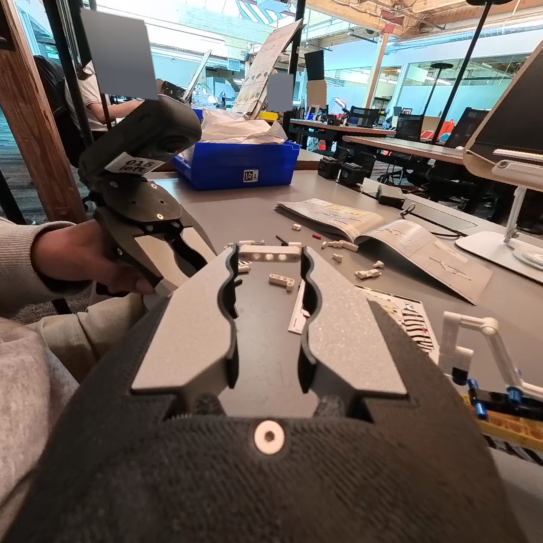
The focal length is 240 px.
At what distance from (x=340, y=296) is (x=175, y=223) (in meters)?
0.19

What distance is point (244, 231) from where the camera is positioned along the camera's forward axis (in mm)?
413

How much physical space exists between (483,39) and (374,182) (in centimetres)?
669.2

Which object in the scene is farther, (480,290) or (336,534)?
(480,290)

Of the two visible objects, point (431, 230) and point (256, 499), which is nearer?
point (256, 499)

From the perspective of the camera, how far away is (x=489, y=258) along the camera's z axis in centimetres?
40.9

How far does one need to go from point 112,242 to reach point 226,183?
44.8cm

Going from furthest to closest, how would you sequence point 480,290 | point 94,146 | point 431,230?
point 431,230 > point 480,290 > point 94,146

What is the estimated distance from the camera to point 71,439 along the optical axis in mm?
53

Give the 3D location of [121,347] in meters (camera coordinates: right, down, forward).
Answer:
(-0.045, 0.022, 0.074)

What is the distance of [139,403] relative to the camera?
2.36 inches

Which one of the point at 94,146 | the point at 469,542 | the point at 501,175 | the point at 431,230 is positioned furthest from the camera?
the point at 431,230

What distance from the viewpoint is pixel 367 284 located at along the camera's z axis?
0.32 m

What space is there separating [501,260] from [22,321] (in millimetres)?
1602

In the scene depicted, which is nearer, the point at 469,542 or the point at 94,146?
the point at 469,542

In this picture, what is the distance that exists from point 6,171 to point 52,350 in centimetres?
377.4

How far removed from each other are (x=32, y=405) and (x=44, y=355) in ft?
0.18

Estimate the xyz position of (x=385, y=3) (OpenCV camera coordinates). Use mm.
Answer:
(2328, -5501, 4903)

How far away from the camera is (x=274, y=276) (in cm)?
29.9

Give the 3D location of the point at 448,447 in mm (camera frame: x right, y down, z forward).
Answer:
(38, 37, 53)

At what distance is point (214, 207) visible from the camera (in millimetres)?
490

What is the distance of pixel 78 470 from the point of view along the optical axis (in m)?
0.05

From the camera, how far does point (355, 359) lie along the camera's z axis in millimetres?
70
